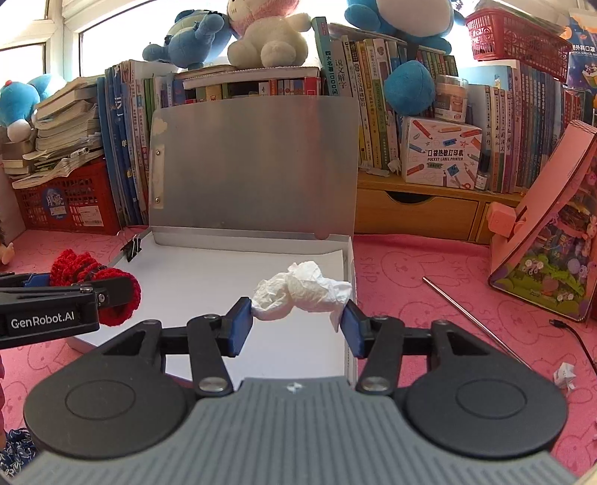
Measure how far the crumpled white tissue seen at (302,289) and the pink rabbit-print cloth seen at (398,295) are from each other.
21.4 cm
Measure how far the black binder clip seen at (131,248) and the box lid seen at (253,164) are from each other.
20.9 cm
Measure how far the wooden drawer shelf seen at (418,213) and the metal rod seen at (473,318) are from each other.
18.2 cm
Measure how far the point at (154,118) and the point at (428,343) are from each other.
45.5 cm
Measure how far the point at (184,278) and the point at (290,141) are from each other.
22.6 cm
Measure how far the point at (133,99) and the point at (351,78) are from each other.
34.2 cm
